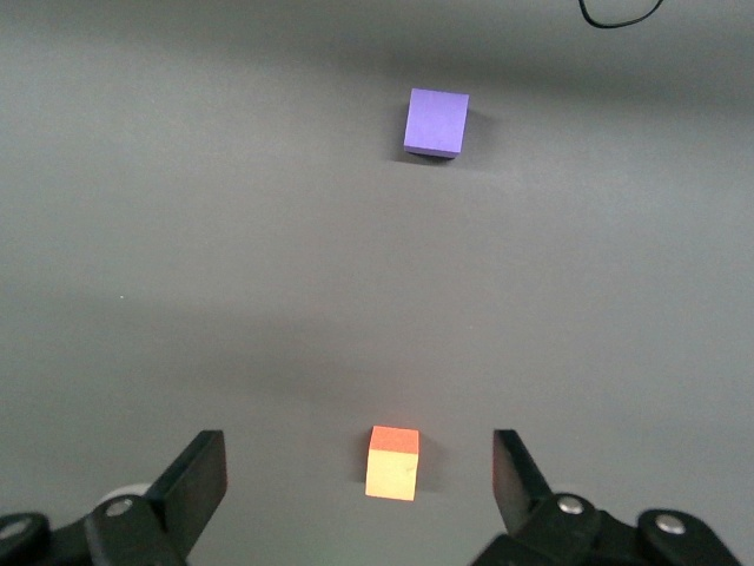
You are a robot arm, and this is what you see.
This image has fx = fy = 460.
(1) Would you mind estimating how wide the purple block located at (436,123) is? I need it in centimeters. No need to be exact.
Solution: 6 centimeters
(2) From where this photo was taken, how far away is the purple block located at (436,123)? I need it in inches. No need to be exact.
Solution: 19 inches
